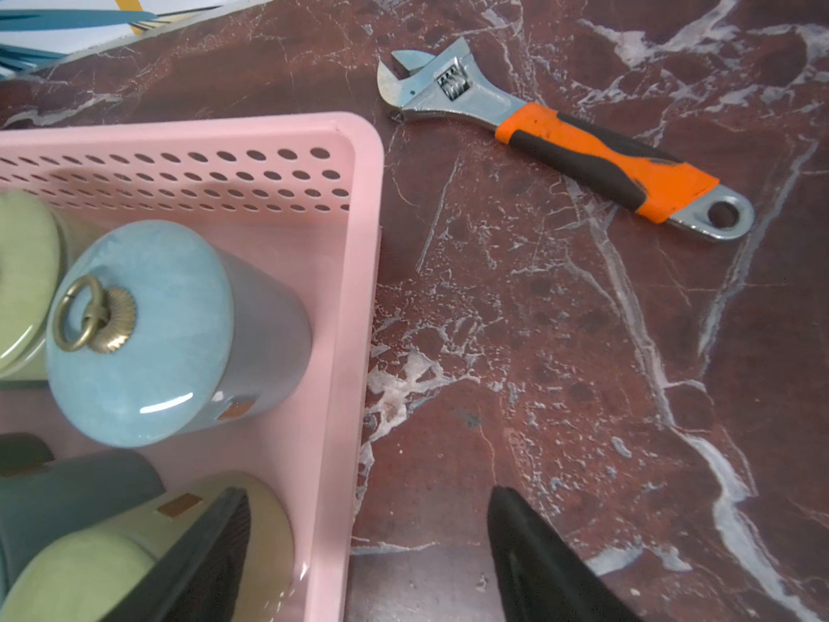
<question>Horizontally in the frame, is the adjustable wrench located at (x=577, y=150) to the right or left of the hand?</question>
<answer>Right.</answer>
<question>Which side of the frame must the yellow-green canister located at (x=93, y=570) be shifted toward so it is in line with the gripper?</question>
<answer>Right.</answer>
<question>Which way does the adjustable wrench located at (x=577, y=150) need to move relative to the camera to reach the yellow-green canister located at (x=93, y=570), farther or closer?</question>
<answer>Closer.</answer>
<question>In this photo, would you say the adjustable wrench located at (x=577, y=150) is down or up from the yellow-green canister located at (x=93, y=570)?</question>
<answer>Up.</answer>
